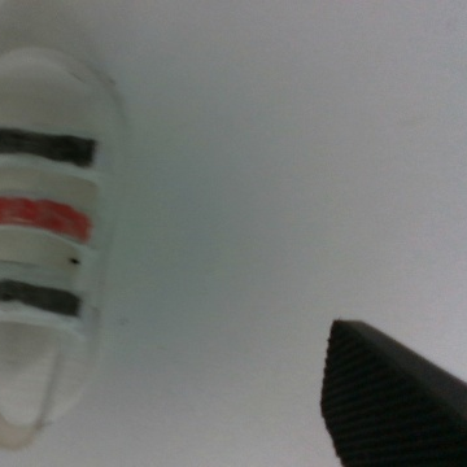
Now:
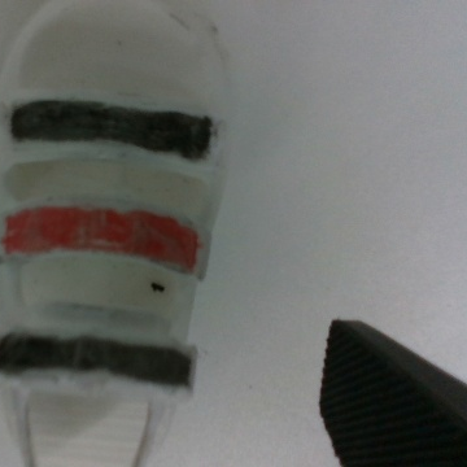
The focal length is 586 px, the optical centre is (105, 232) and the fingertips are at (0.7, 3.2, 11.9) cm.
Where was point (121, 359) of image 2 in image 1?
[30, 295]
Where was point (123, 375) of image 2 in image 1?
[31, 305]
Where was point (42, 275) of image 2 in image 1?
out of view
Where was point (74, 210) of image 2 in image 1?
[2, 199]
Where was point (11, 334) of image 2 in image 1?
out of view
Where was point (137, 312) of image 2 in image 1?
[44, 267]
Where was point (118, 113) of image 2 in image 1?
[32, 136]
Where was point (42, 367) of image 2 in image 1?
out of view
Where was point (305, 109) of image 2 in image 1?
[185, 137]
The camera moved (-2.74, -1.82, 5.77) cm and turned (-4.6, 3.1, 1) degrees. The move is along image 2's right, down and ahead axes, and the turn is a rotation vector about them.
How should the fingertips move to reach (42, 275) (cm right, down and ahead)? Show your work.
In image 1: out of view, so can't triangulate
Depth ≈ 11.8 cm
Right of the camera = (x - centre x) · depth / focal length = (42 - 105) · 11.8 / 586 = -1.3 cm
Down from the camera = (y - centre y) · depth / focal length = (275 - 232) · 11.8 / 586 = 0.9 cm
Offset = (right, down, depth) - fingertips = (-1.3, 0.9, 11.8) - (0.7, 3.2, 11.9) = (-2.0, -2.3, -0.1) cm
If I closed now, would that point be between the fingertips? no
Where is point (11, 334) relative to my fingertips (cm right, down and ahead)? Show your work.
In image 1: out of view, so can't triangulate
Depth ≈ 11.9 cm
Right of the camera = (x - centre x) · depth / focal length = (11 - 105) · 11.9 / 586 = -1.9 cm
Down from the camera = (y - centre y) · depth / focal length = (334 - 232) · 11.9 / 586 = 2.1 cm
Offset = (right, down, depth) - fingertips = (-1.9, 2.1, 11.9) - (0.7, 3.2, 11.9) = (-2.6, -1.1, 0.0) cm
If I closed now, would that point be between the fingertips? maybe
